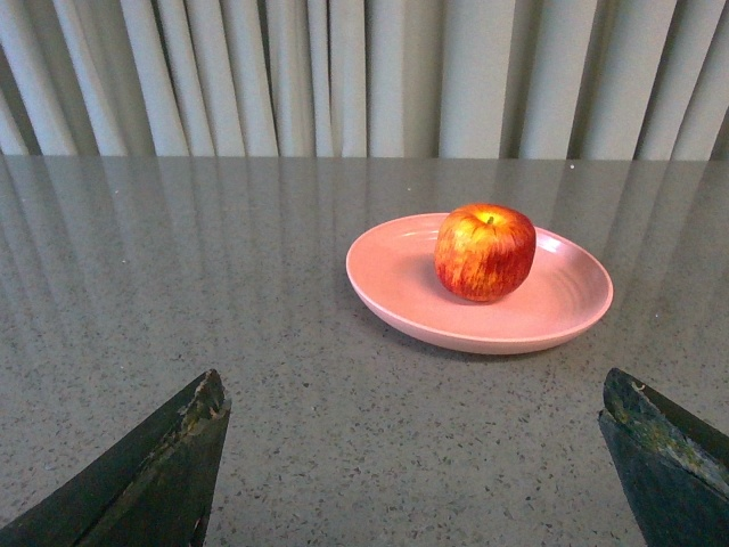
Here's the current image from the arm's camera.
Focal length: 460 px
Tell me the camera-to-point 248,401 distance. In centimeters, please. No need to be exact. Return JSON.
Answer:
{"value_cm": 25}
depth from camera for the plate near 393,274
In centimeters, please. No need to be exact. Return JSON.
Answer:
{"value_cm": 37}
